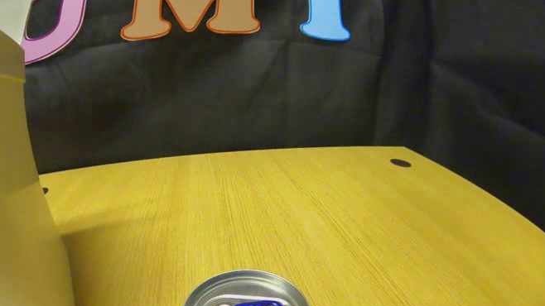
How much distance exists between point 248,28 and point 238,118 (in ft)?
0.910

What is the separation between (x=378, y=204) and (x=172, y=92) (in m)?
0.529

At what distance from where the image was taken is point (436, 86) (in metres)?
0.688

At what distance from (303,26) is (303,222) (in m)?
0.591

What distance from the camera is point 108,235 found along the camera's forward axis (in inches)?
10.66

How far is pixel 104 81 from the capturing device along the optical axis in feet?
1.691

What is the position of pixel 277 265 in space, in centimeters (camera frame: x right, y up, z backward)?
(0.7, -12.9, -24.5)

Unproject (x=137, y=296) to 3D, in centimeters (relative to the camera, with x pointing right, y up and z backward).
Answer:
(-12.4, -14.4, -18.2)

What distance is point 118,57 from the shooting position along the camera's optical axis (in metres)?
0.509

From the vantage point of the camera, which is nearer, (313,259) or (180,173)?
(313,259)

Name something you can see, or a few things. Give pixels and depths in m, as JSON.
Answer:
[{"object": "wooden desk", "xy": [350, 229], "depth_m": 0.318}]

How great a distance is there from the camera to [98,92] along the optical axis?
1.702ft

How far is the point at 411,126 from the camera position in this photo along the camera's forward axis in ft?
2.486

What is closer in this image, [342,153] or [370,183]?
[370,183]

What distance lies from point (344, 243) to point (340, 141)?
1.793 feet

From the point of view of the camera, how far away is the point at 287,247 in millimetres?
277

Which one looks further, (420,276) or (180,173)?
(180,173)

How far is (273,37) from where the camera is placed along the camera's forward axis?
2.088 feet
